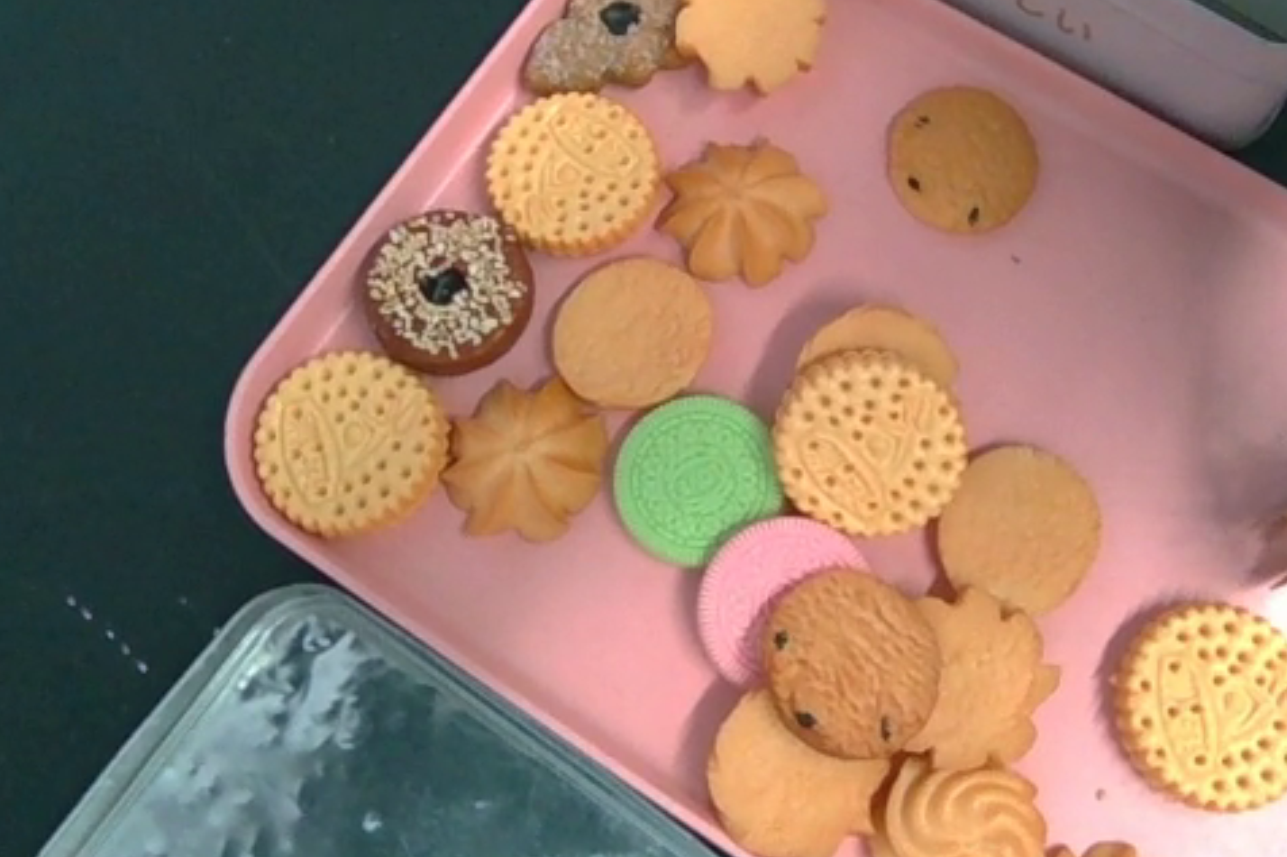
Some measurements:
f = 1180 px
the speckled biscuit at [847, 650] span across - 0.041 meters
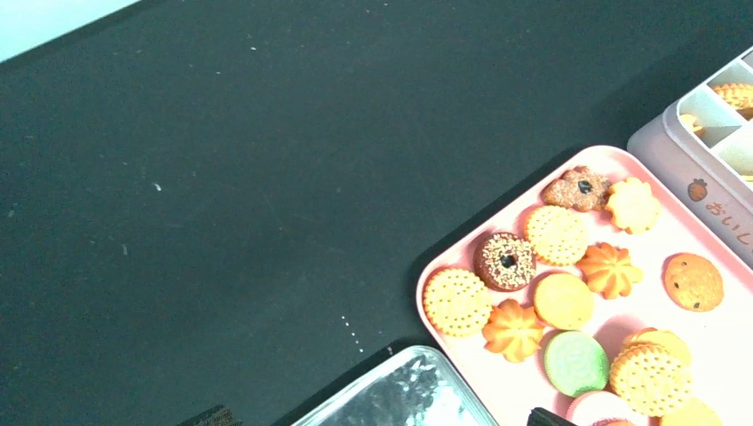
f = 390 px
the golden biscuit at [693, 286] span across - 0.041 meters
